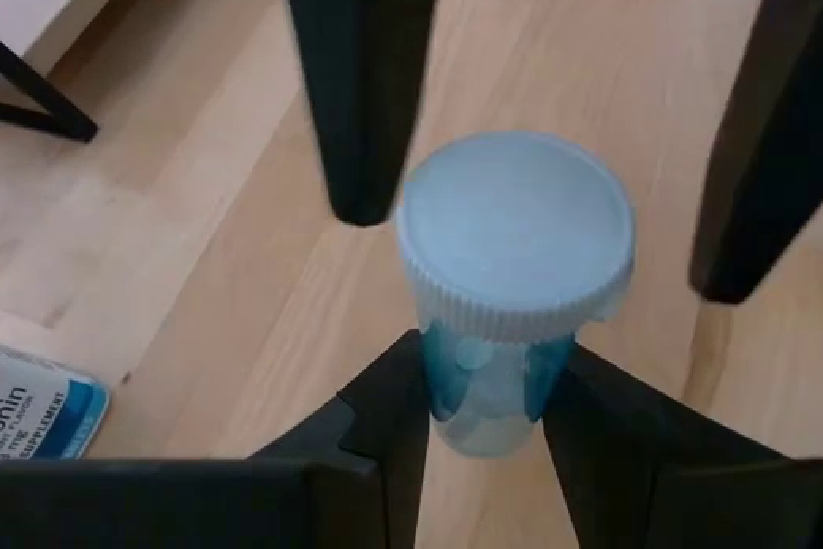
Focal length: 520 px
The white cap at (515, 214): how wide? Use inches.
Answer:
1.0
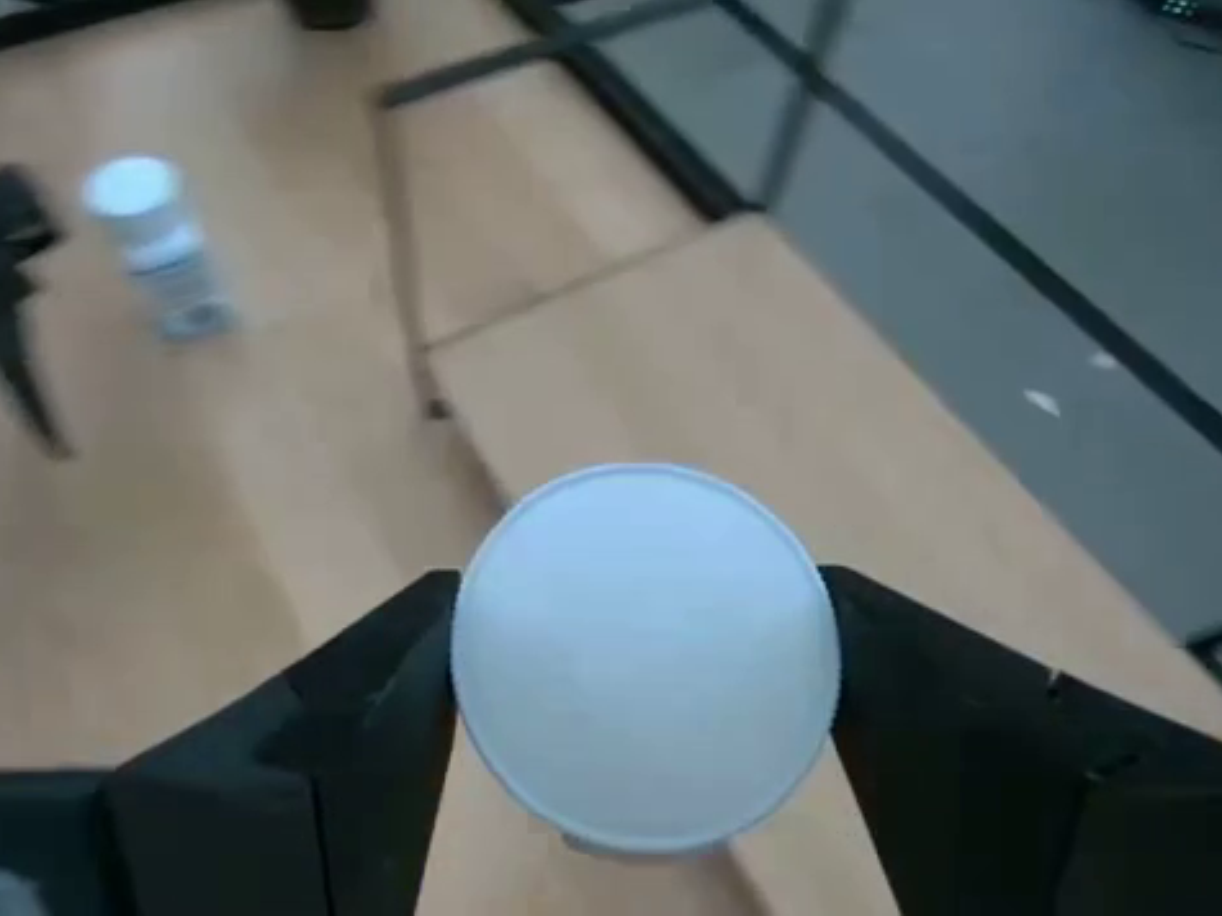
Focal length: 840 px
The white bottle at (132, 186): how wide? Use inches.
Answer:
1.4
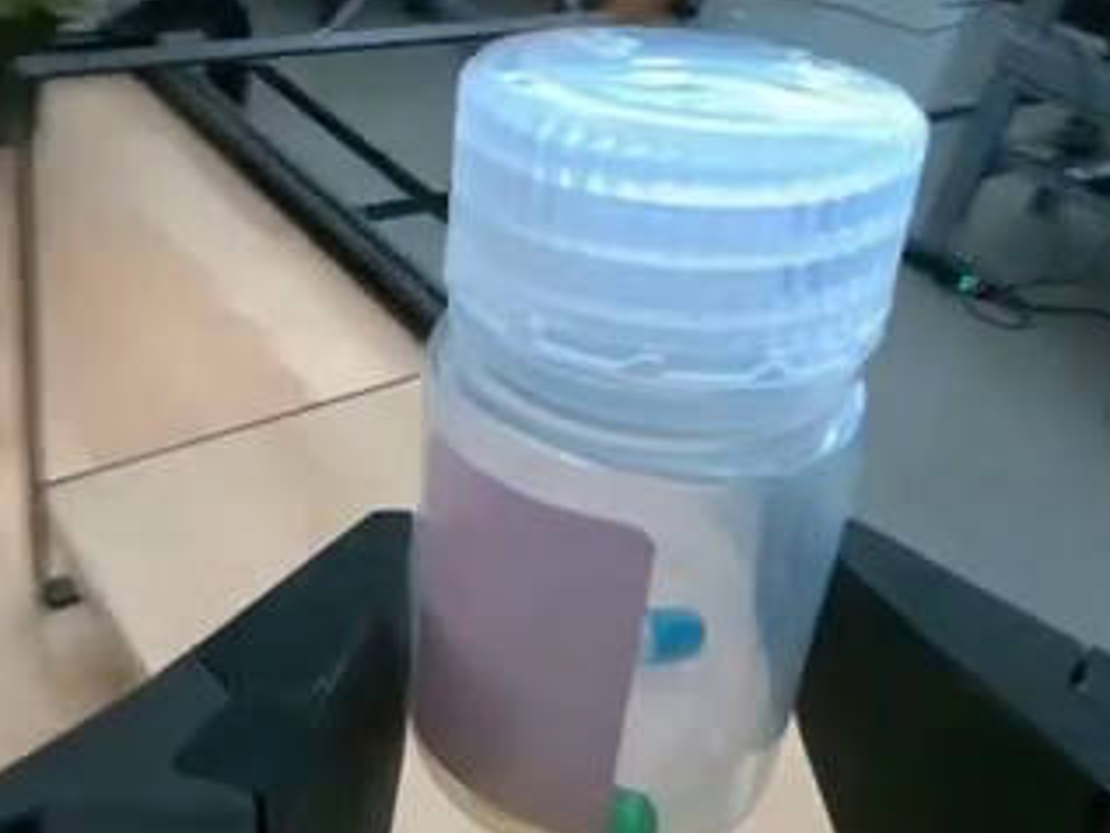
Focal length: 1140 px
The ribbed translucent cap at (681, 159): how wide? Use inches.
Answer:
1.2
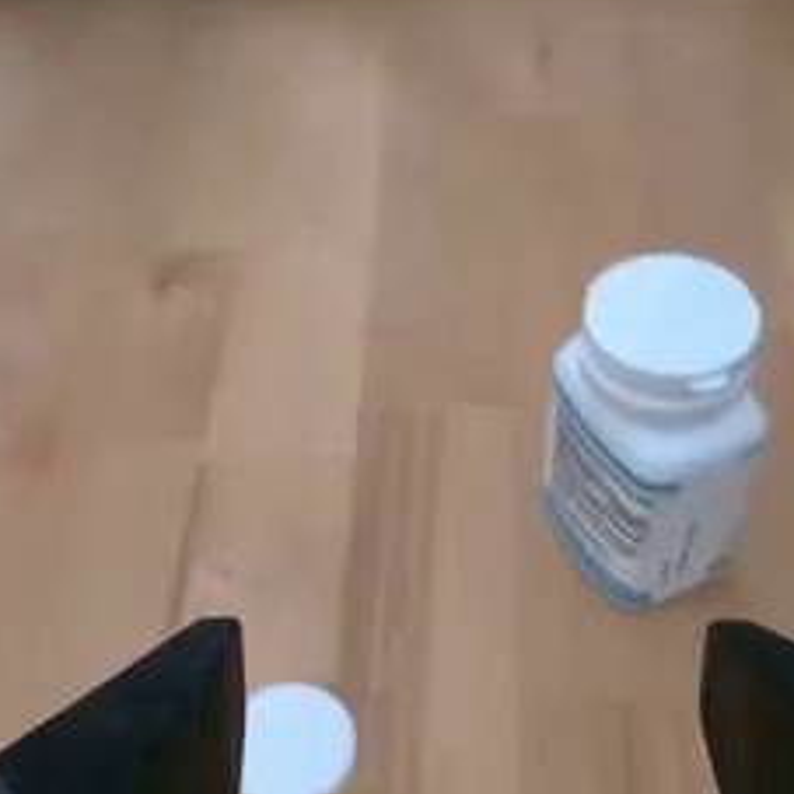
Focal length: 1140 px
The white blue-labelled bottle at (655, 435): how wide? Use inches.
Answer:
2.0
